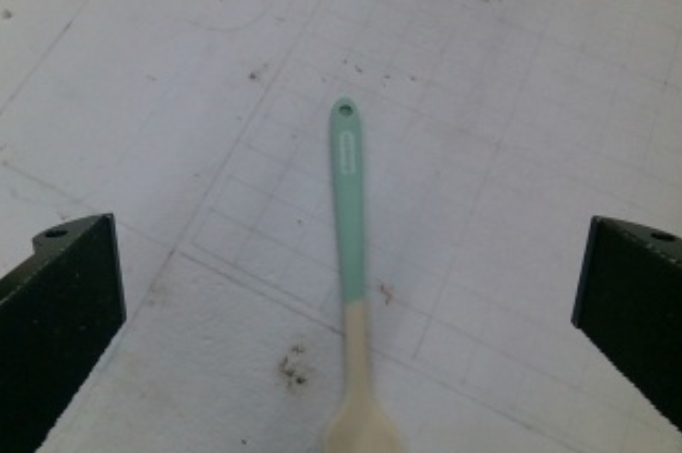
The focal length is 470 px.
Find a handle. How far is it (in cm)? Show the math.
Position in the image: (343, 118)
Edges: (344, 98), (352, 301)
Span in pixels = √((352 - 344)² + (301 - 98)²) = 203 px
Physical span ≈ 10.9 cm
Depth = focal length · physical span / span in pixels = 470 · 10.9 / 203 = 25.2 cm
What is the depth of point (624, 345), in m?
0.09
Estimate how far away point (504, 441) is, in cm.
20.6
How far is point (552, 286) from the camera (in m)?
0.23
